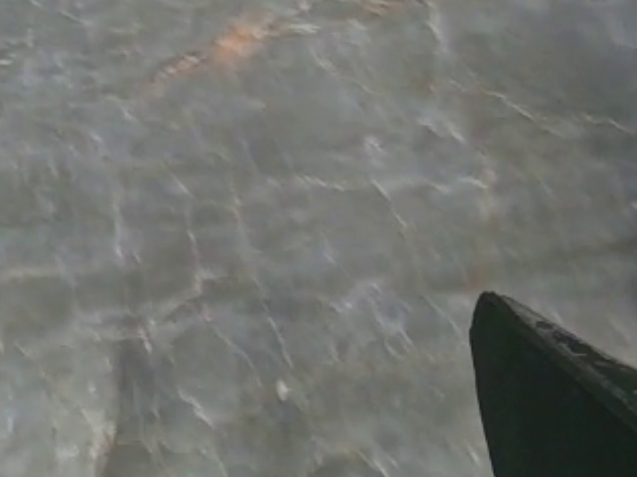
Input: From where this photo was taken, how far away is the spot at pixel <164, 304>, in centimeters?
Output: 24.9
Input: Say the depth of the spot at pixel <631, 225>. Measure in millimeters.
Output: 261
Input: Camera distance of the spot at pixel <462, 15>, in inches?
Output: 10.7
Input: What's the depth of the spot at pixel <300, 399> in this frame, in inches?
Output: 9.7
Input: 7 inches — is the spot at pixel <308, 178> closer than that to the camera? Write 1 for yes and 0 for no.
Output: 0
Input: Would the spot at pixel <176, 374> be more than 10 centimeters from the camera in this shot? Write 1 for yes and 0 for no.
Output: 1
